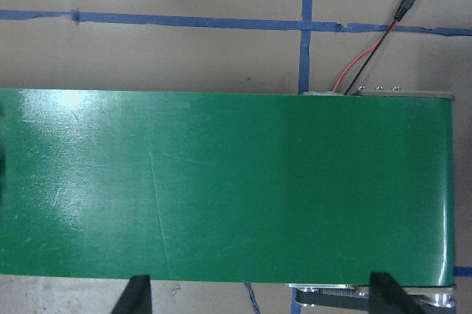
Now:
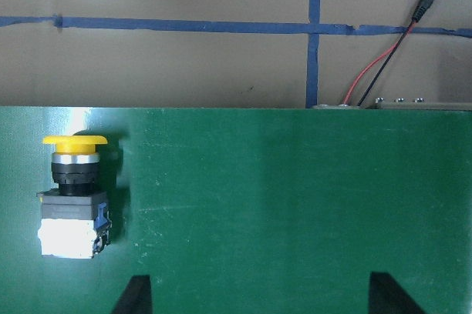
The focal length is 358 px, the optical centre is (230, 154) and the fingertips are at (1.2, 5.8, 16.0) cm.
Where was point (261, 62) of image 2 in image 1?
[259, 55]
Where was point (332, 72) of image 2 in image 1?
[322, 65]
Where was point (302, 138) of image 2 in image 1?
[294, 120]
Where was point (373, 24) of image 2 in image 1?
[359, 22]
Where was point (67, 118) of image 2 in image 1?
[88, 99]
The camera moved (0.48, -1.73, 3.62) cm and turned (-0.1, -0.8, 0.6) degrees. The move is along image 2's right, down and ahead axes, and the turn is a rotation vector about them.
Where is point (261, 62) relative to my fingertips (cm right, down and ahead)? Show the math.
Same point in image 1: (259, 55)
Lens distortion: small
Without the rotation = (259, 55) rotated by (0.1, 0.8, -0.6) degrees = (263, 54)
Parallax in y = 54 - 62 = -8 px, too small to triangulate
Depth ~ 32.6 cm
Right of the camera = (x - centre x) * depth / focal length = (261 - 230) * 32.6 / 358 = 2.8 cm
Down from the camera = (y - centre y) * depth / focal length = (62 - 154) * 32.6 / 358 = -8.4 cm
Offset = (right, down, depth) - fingertips = (2.8, -8.4, 32.6) - (1.2, 5.8, 16.0) = (1.6, -14.2, 16.6) cm
Between the fingers? no
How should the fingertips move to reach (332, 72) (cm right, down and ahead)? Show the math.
Same point in image 1: (322, 65)
Lens distortion: small
Without the rotation = (322, 65) rotated by (0.1, 0.8, -0.6) degrees = (326, 63)
Parallax in y = 63 - 72 = -9 px, too small to triangulate
Depth ~ 32.5 cm
Right of the camera = (x - centre x) * depth / focal length = (332 - 230) * 32.5 / 358 = 9.3 cm
Down from the camera = (y - centre y) * depth / focal length = (72 - 154) * 32.5 / 358 = -7.4 cm
Offset = (right, down, depth) - fingertips = (9.3, -7.4, 32.5) - (1.2, 5.8, 16.0) = (8.1, -13.2, 16.5) cm
Between the fingers? no
